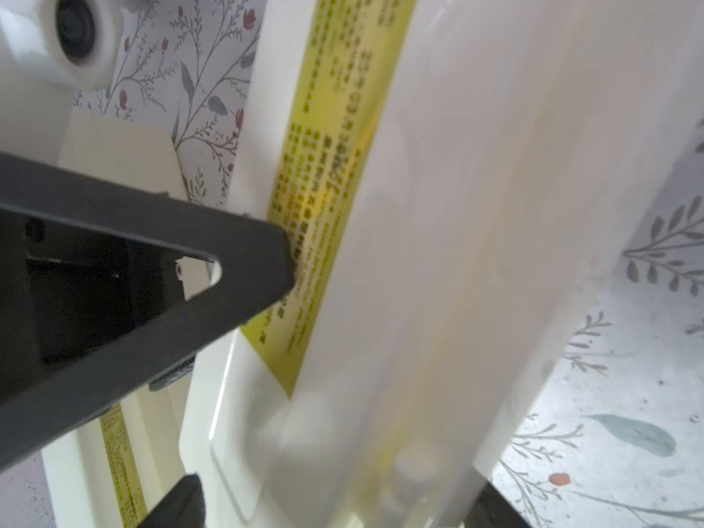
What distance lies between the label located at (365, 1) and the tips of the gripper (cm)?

10.7 centimetres from the fingertips.

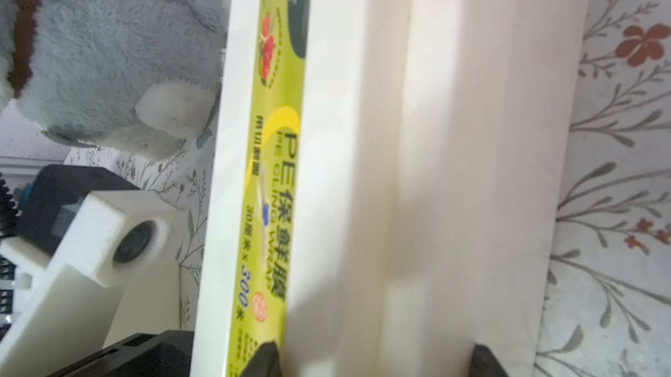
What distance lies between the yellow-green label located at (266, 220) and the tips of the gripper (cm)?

4.8 centimetres from the fingertips.

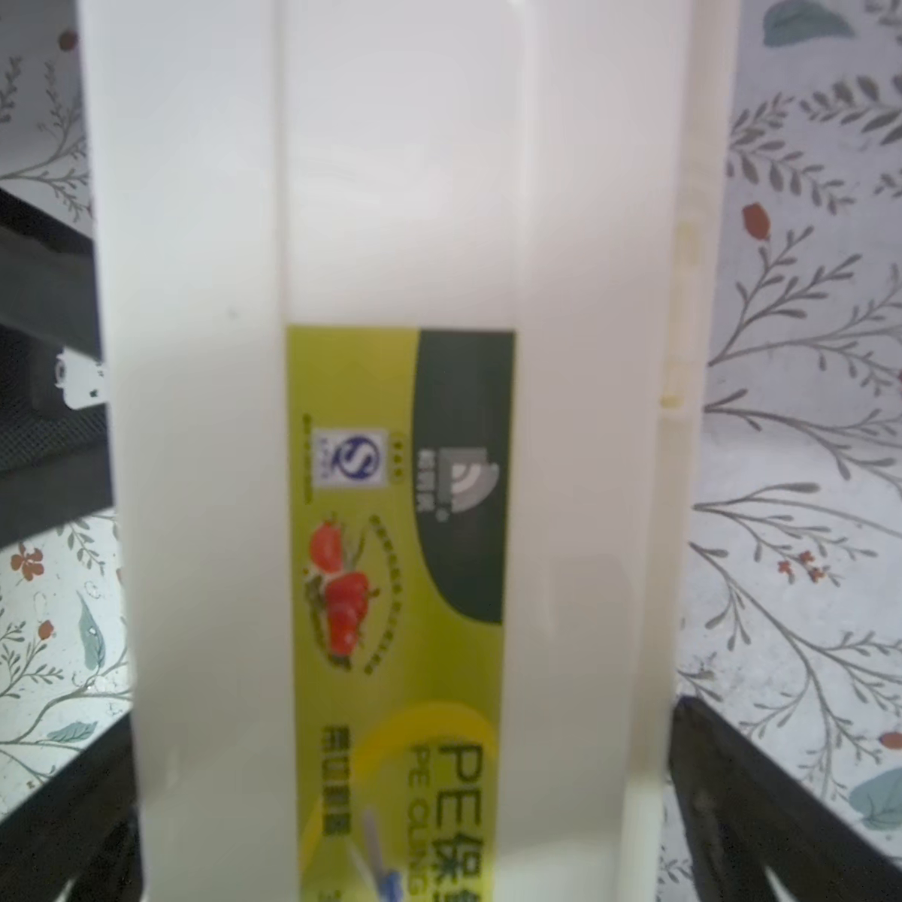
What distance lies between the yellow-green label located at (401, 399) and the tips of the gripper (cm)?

6.3 centimetres from the fingertips.

